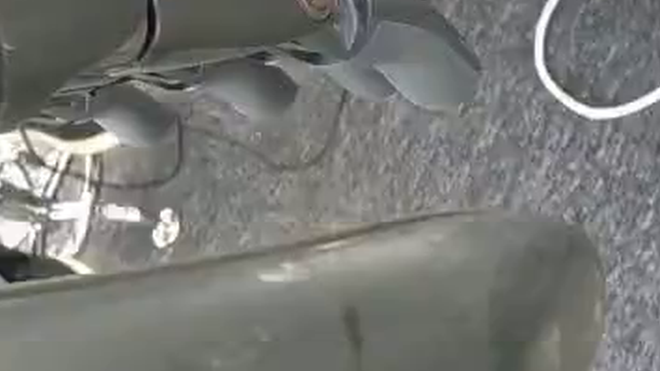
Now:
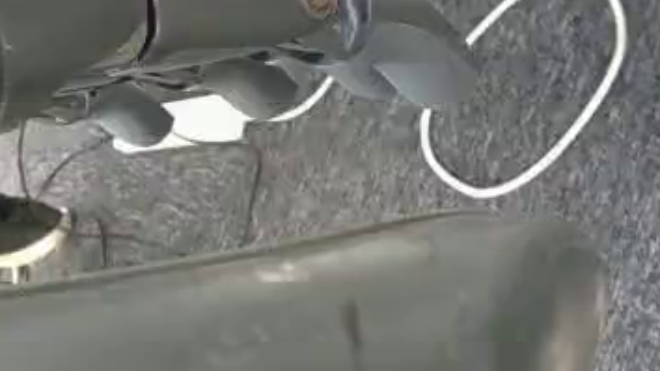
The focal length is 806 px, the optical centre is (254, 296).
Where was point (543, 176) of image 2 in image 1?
out of view
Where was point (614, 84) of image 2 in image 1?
out of view
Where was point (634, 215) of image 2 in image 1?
out of view
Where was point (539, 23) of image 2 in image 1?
out of view
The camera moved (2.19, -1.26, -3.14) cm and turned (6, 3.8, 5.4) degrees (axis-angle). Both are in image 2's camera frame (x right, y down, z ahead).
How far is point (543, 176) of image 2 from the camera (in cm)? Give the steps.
Same point in image 1: out of view, so can't triangulate
Estimated depth ≈ 70.2 cm
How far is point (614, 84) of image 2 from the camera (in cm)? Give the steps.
Same point in image 1: out of view, so can't triangulate
Estimated depth ≈ 68.1 cm
